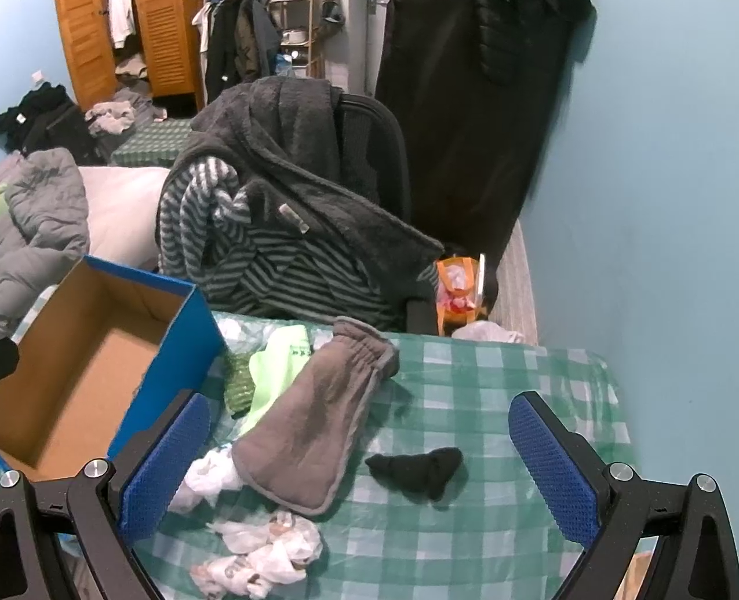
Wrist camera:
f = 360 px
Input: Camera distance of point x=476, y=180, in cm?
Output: About 101.9 centimeters
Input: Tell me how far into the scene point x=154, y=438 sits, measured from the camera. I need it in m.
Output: About 0.076 meters
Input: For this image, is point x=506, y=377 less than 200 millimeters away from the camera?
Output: No
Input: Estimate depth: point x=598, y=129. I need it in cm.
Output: About 55.6 centimeters
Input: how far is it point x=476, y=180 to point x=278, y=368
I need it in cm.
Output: About 87.5 centimeters
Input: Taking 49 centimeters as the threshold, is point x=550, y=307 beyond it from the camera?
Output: Yes
